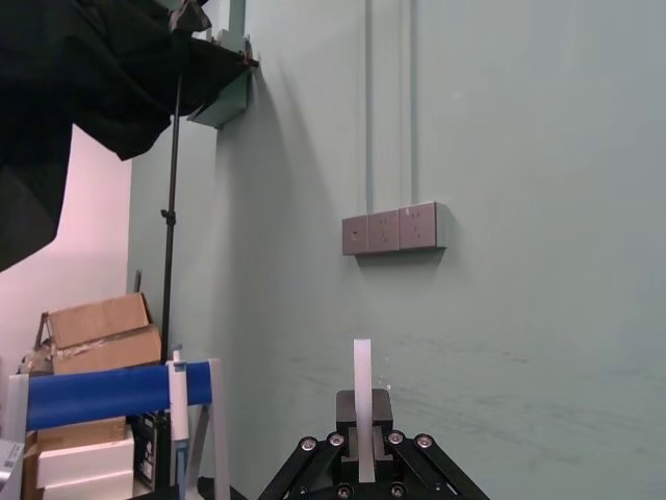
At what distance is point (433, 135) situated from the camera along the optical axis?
0.827m

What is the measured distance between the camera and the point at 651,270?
1.800 feet

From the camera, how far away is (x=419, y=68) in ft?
2.823

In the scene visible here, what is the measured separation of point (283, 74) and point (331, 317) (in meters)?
0.764

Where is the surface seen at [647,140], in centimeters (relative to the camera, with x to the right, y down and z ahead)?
(42.9, -16.1, 56.0)

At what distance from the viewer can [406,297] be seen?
85.8 cm

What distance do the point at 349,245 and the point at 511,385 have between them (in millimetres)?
443

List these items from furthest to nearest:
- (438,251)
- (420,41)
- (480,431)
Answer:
(420,41)
(438,251)
(480,431)

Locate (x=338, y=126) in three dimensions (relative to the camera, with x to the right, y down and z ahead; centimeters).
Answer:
(0.5, -33.3, 104.9)

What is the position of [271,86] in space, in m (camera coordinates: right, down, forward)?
(-0.211, -0.544, 1.309)

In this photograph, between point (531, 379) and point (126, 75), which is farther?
point (126, 75)

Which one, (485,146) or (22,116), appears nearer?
(485,146)

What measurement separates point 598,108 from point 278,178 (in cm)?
86.0

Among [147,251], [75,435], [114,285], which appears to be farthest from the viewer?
[114,285]

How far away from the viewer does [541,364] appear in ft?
2.129

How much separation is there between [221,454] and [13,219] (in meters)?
0.883

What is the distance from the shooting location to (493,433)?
2.298 feet

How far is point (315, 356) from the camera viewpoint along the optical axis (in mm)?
1074

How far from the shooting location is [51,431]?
1510 mm

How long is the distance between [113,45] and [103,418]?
92.6 cm

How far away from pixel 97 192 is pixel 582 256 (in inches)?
98.07

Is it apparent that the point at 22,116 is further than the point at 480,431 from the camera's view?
Yes

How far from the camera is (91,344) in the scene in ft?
5.335
